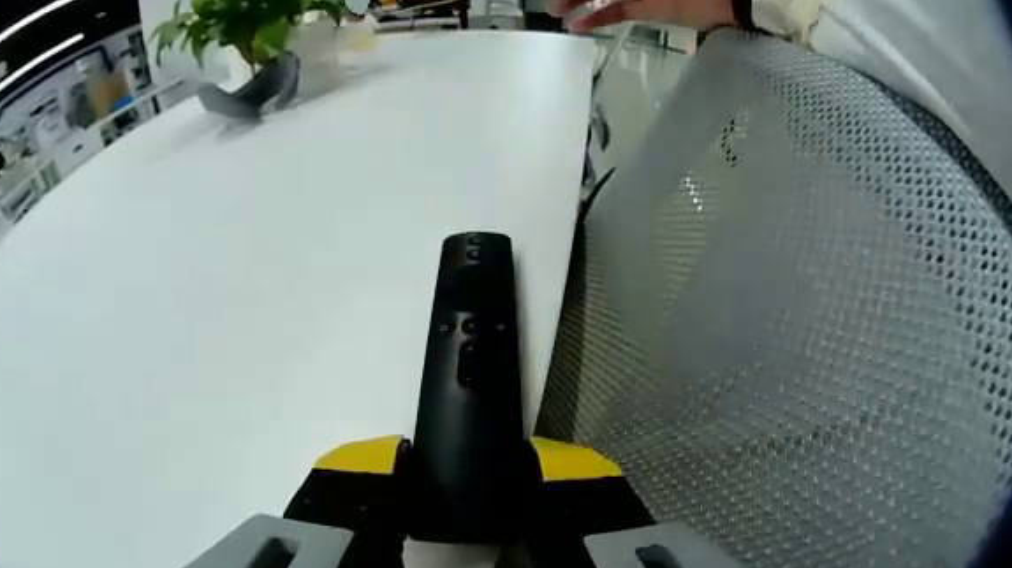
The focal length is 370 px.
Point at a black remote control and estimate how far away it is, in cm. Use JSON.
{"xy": [470, 451], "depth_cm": 10.1}
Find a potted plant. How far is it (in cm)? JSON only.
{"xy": [250, 11], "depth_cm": 42.4}
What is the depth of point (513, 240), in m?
0.22
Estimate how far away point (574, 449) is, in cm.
9.3
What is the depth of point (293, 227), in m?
0.24
